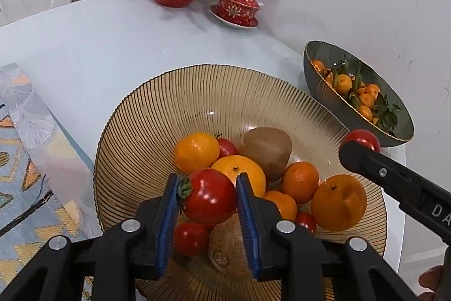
Which is nearest the camera out of the kiwi at 269,146 and the red tomato at 207,194? The red tomato
For a 5 cm opening, is the red tomato at 207,194 narrow enough? True or false? True
What's the depth of the amber ribbed bowl at 225,100 in this frame? 27.5 cm
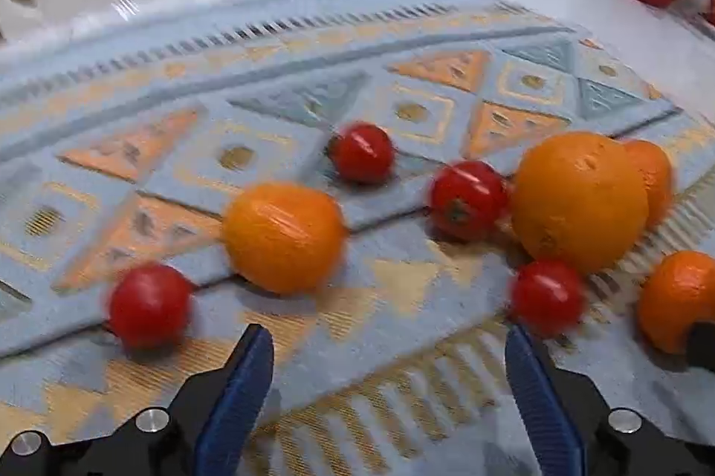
What's the depth of the smaller mandarin at 686,289 in this frame? 14.8 cm
